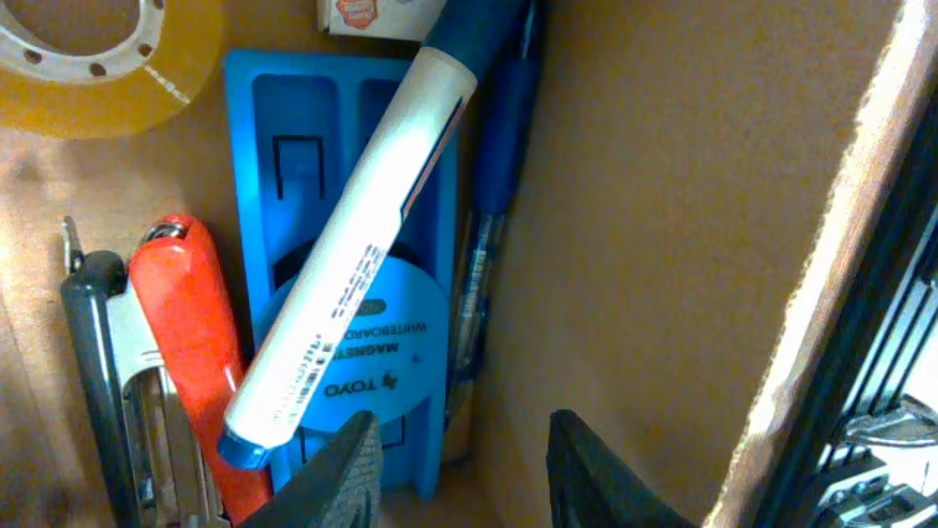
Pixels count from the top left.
Which way do you tap the blue pen seen at <504, 132>, right or left in this view, to open the gap between it and the yellow tape roll seen at <88, 66>?
[A] left [B] right
B
If the photo were cut along a vertical line running between the yellow tape roll seen at <88, 66> and the blue pen seen at <504, 132>, which piece would hold the blue pen seen at <504, 132>, the right or left one?
[A] left [B] right
B
